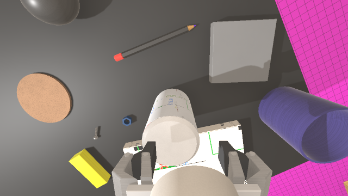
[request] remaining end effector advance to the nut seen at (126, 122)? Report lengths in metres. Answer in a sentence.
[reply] To be level with the nut seen at (126, 122), the gripper must still advance 0.137 m.
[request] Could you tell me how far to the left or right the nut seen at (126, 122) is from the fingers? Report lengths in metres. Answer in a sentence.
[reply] With respect to the gripper tips, the lateral displacement of the nut seen at (126, 122) is 0.107 m left.
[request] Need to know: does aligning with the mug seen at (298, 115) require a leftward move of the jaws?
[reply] No
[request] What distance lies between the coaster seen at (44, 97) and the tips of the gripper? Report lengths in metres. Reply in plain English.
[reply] Straight-line range from the fingertips to the coaster seen at (44, 97): 0.284 m.
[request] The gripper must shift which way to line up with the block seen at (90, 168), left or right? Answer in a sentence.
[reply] With respect to the fingers, the block seen at (90, 168) is located on the left.
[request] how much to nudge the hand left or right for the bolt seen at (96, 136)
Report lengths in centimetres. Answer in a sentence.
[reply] The left/right gap between the gripper fingers and the bolt seen at (96, 136) measures 16.8 cm left.
